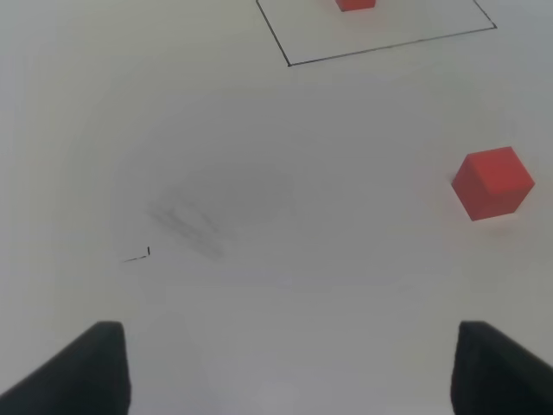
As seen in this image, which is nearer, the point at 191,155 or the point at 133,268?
the point at 133,268

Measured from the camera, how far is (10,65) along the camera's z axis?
0.51m

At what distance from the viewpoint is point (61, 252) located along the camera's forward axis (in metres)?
0.40

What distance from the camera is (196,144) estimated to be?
46.7cm

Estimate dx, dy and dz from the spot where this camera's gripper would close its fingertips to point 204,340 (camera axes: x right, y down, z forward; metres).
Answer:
(-0.057, 0.061, 0.245)

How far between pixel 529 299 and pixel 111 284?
1.024ft

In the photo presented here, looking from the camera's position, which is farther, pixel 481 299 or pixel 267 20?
pixel 267 20

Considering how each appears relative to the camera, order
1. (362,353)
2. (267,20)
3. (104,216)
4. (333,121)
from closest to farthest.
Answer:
(362,353) < (104,216) < (333,121) < (267,20)

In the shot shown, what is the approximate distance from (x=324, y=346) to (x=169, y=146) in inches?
8.68

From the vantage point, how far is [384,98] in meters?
0.51

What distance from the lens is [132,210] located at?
1.395ft

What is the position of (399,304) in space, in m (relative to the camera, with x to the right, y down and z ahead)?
(0.088, 0.070, 0.391)

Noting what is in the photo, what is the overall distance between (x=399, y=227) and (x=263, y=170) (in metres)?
0.12

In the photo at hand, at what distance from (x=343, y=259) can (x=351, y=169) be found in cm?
9.1

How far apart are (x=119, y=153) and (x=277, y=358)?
225 mm

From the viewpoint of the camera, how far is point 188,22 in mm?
559

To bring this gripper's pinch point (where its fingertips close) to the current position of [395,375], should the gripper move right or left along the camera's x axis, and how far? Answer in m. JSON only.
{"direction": "right", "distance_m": 0.075}

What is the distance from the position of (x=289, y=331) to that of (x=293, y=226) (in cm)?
8.9

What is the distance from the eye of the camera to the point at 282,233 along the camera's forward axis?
1.378 ft

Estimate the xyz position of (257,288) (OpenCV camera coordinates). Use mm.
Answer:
(-18, 58, 392)

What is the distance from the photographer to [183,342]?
1.203 ft

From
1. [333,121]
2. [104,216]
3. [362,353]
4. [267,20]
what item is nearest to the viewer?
[362,353]

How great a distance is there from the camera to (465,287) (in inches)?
15.84

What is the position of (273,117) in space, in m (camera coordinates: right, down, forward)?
(-0.007, -0.088, 0.491)

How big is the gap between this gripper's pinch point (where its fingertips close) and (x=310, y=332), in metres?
0.26

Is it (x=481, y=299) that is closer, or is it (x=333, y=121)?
(x=481, y=299)

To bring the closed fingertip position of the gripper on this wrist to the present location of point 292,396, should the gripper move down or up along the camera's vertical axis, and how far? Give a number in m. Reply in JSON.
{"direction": "down", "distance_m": 0.093}
